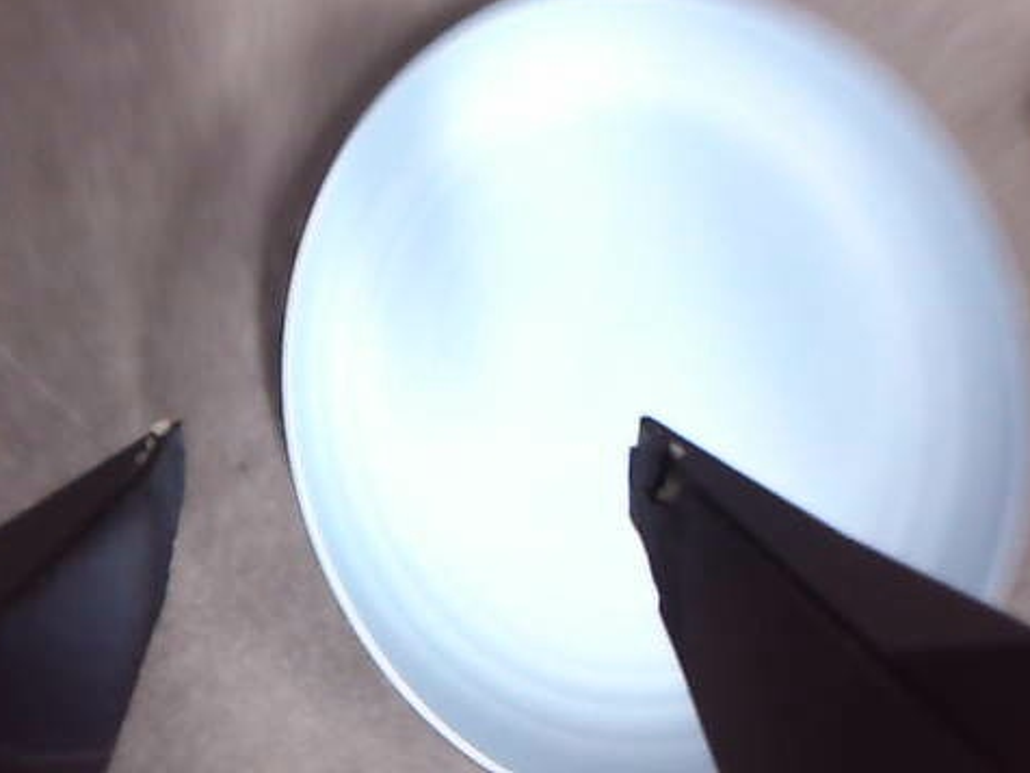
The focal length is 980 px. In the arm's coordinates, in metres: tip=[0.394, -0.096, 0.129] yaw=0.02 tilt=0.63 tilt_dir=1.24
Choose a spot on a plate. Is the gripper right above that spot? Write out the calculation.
Plate: pixel (639, 193)
Where the gripper would land: (305, 466)
Error right in the image ≈ 0.096 m
Error up in the image ≈ 0.075 m
Image right, in the arm's axes = (cos(yaw), sin(yaw)) = (cos(0.02), sin(0.02)) = (1.000, 0.020)
Image up, in the arm's axes = (-sin(yaw), cos(yaw)) = (-0.020, 1.000)
Move = error right * image right + error up * image up = 0.096 * (1.000, 0.020) + 0.075 * (-0.020, 1.000) = (0.095, 0.077) m
Goal = tip + move = (0.394, -0.096) + (0.095, 0.077) = (0.489, -0.019) m
Length of the move = sqrt(0.095^2 + 0.077^2) = 0.122 m
Lined up (within 0.02 m)? 0.122 >= 0.02, so no
